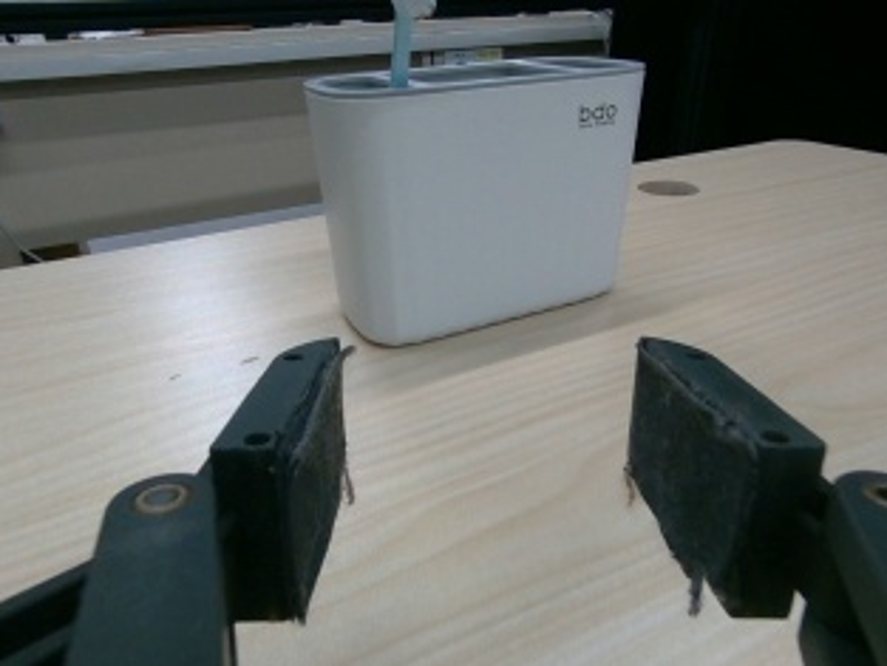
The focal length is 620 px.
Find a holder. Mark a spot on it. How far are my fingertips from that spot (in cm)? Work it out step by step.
Where the fingertips would meet: at (494, 381), depth ~ 11.4 cm
Holder: at (480, 199), depth ~ 26.5 cm
Ahead = object depth - fingertip depth = 26.5 - 11.4 = 15.1 cm
Right of the fingertips ~ 0.7 cm
Down from the fingertips ~ -6.8 cm
Straight-line distance = sqrt(ahead**2 + right**2 + down**2) = sqrt(15.1**2 + 0.7**2 + (-6.8)**2) = 16.6 cm
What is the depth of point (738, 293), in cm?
33.0
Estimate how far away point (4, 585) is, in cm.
17.6
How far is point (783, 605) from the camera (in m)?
0.073
